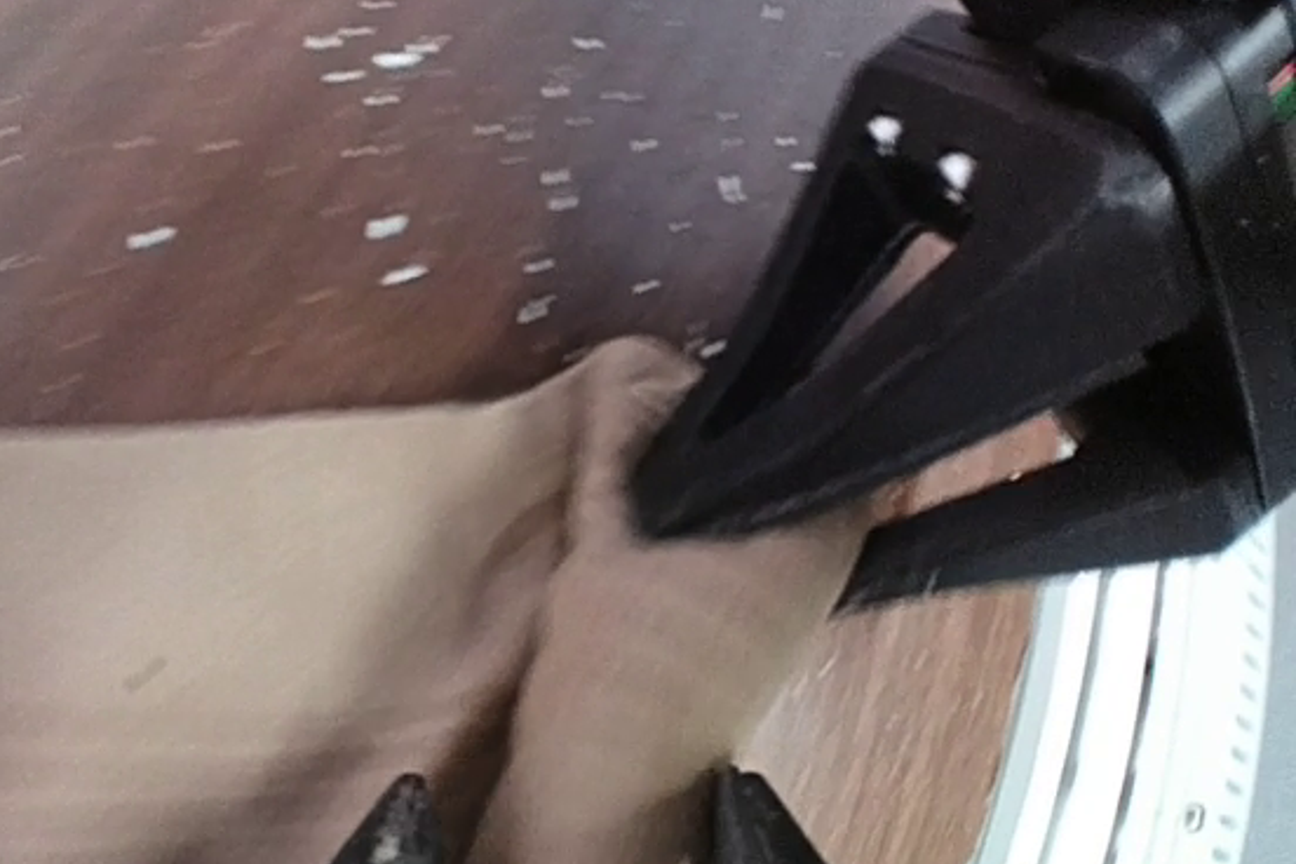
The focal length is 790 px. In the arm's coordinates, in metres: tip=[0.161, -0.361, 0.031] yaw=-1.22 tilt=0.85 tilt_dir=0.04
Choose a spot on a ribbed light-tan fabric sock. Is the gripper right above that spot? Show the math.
Ribbed light-tan fabric sock: pixel (113, 675)
Going straight down, the gripper lands at: (573, 808)
Error right in the image ≈ -0.064 m
Error up in the image ≈ 0.014 m
Image right, in the arm's axes = (cos(yaw), sin(yaw)) = (cos(-1.22), sin(-1.22)) = (0.344, -0.939)
Image up, in the arm's axes = (-sin(yaw), cos(yaw)) = (0.939, 0.344)
Move = error right * image right + error up * image up = -0.064 * (0.344, -0.939) + 0.014 * (0.939, 0.344) = (-0.009, 0.065) m
Target = tip + move = (0.161, -0.361) + (-0.009, 0.065) = (0.152, -0.296) m
Length of the move = sqrt((-0.009)^2 + 0.065^2) = 0.066 m
Lined up (within 0.02 m)? 0.066 >= 0.02, so no
